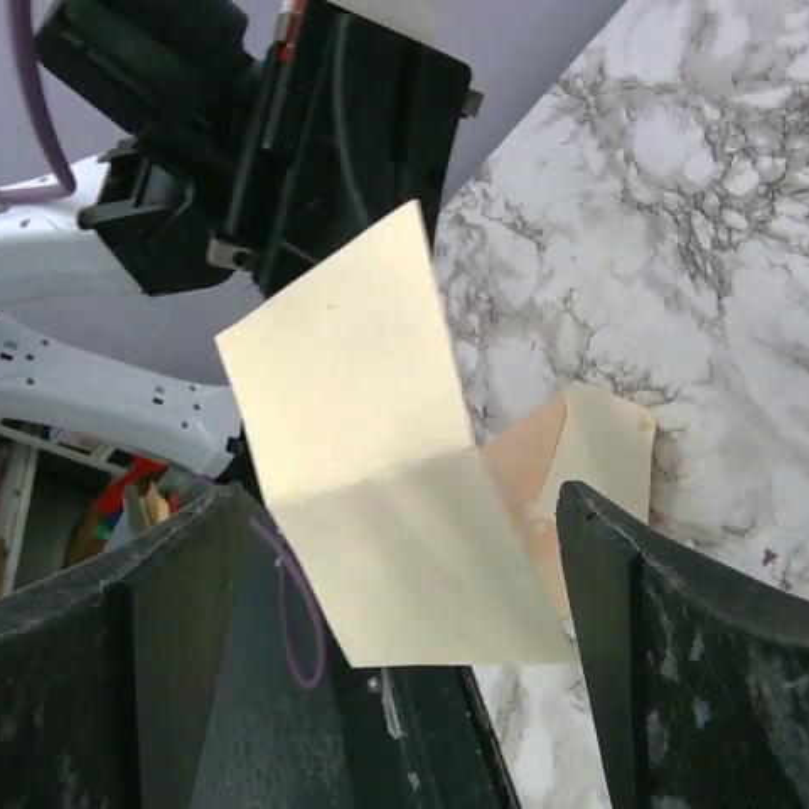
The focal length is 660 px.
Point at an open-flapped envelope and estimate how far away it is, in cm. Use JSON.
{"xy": [385, 501], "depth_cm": 20.2}
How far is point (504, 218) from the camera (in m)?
0.651
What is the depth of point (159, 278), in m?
0.348
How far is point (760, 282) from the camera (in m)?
0.425
